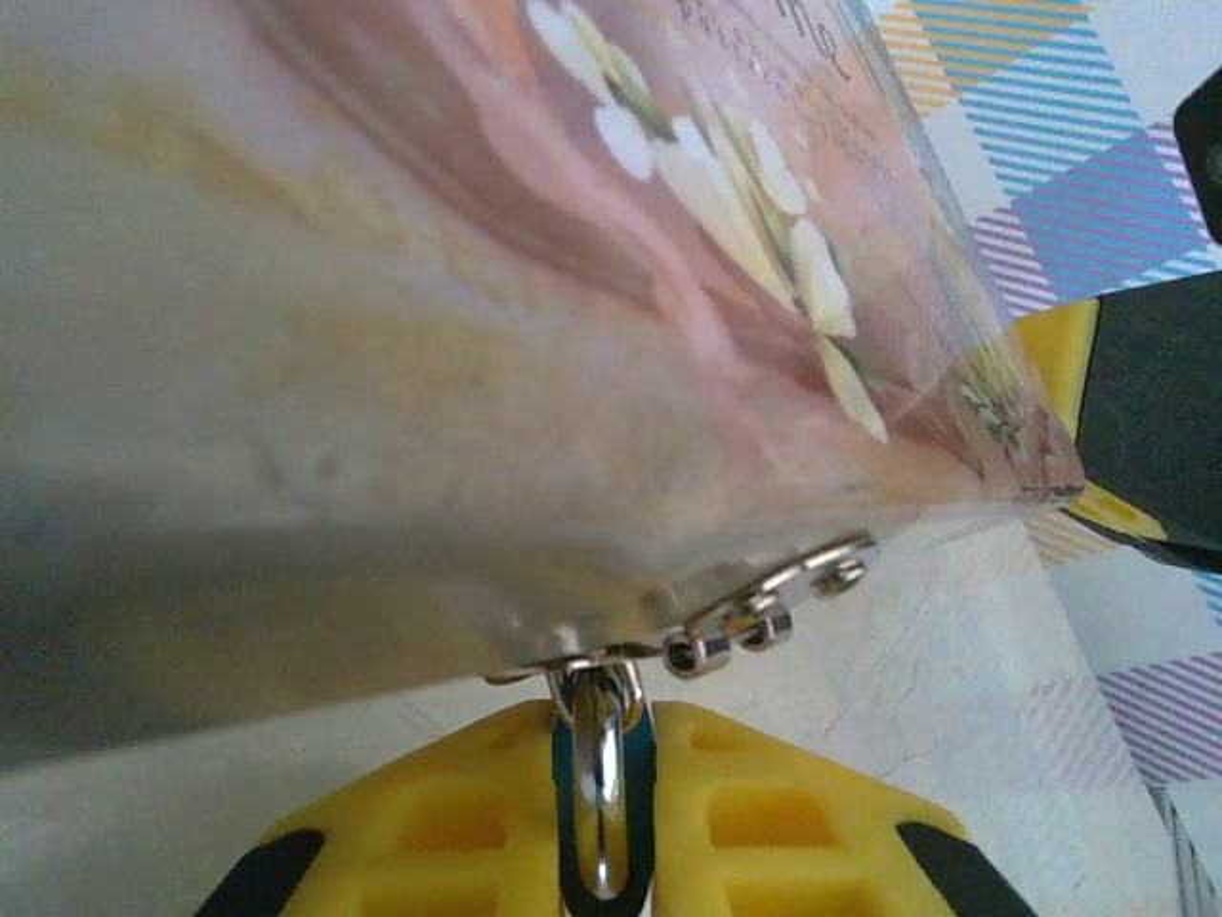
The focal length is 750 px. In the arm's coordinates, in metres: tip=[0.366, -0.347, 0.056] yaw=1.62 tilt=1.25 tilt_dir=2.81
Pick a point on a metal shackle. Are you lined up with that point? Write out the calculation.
Metal shackle: at (602, 767)
Spot straight below the gripper: (432, 788)
Error right in the image ~ -0.017 m, ignoring height (the point only appears right of the landing spot because of the viewpoint)
Error up in the image ~ -0.008 m, ignoring height (the point only appears above the landing spot because of the viewpoint)
Image right, in the arm's axes = (cos(yaw), sin(yaw)) = (cos(1.62), sin(1.62)) = (-0.049, 0.999)
Image up, in the arm's axes = (-sin(yaw), cos(yaw)) = (-0.999, -0.049)
Move = error right * image right + error up * image up = -0.017 * (-0.049, 0.999) + (-0.008) * (-0.999, -0.049) = (0.009, -0.017) m
Goal = tip + move = (0.366, -0.347) + (0.009, -0.017) = (0.375, -0.364) m
Length of the move = sqrt(0.009**2 + (-0.017)**2) = 0.019 m
Lined up (within 0.02 m)? 0.019 < 0.02, so yes
